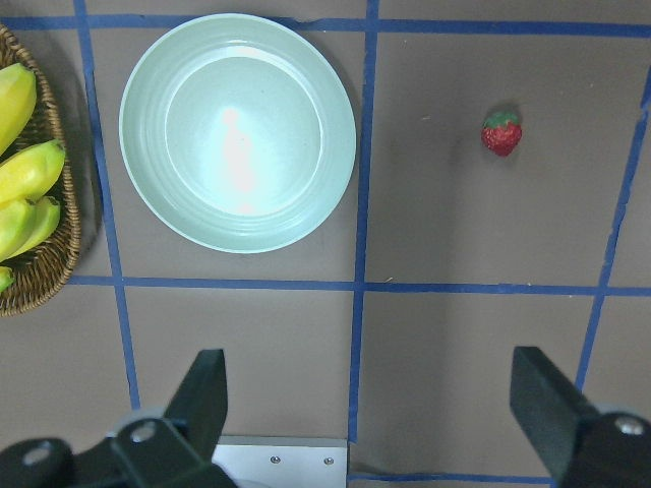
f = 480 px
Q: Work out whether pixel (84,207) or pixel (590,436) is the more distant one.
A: pixel (84,207)
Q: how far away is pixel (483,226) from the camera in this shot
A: around 448 millimeters
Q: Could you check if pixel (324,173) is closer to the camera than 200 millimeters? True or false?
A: false
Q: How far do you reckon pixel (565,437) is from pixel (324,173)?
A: around 332 millimeters
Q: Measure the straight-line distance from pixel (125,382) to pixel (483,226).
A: around 409 millimeters
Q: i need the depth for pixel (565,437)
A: around 109 millimeters
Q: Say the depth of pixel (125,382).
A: around 516 millimeters
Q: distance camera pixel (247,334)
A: around 493 millimeters
